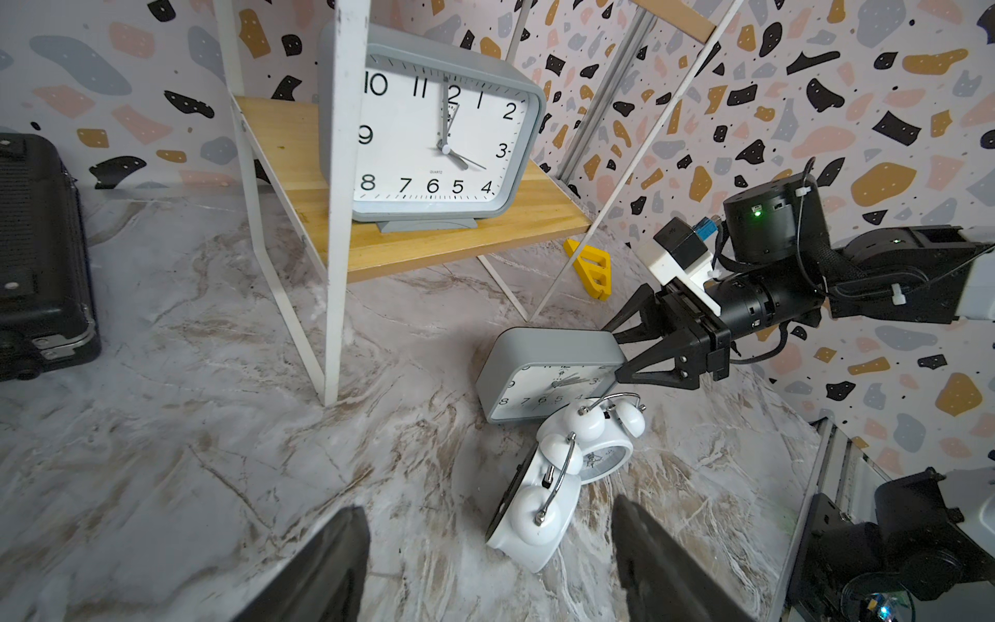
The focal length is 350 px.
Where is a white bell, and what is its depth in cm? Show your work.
Location: (630, 415)
Edges: (616, 404), (643, 431)
Size in pixels = √((643 − 616)² + (431 − 404)²) = 38 px
Actual size ≈ 3.3 cm
Depth = focal length × actual size ÷ size in pixels = 350 × 3.3 ÷ 38 = 30.4 cm
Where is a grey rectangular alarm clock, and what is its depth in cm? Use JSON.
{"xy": [451, 117], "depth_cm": 22.5}
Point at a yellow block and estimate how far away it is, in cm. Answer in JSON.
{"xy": [592, 266], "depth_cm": 62.1}
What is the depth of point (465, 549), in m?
0.295
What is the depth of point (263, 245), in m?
0.393
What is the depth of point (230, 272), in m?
0.368
